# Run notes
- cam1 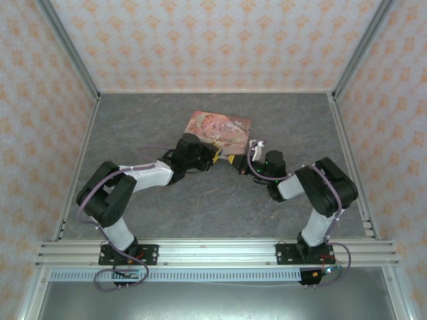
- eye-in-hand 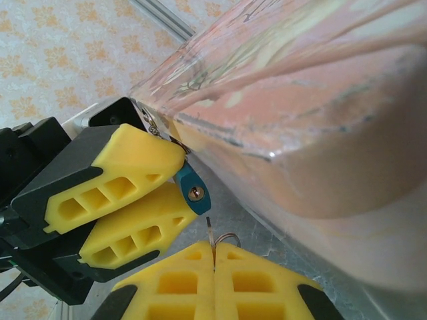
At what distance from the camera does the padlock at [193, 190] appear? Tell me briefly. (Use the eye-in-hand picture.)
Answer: 12.6 centimeters, roughly.
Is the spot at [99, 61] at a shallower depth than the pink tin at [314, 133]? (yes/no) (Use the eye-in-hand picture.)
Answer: No
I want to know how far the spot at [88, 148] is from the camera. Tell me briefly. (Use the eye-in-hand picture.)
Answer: 12.2 centimeters.
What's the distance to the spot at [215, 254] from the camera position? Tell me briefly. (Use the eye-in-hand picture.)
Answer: 8.1 centimeters from the camera.
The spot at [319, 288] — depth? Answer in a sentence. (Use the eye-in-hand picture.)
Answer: It's 6.3 centimeters away.
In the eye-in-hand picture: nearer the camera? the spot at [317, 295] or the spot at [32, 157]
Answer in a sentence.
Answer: The spot at [317, 295] is closer to the camera.
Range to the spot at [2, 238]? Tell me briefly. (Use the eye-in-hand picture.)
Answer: Depth: 11.6 centimeters.
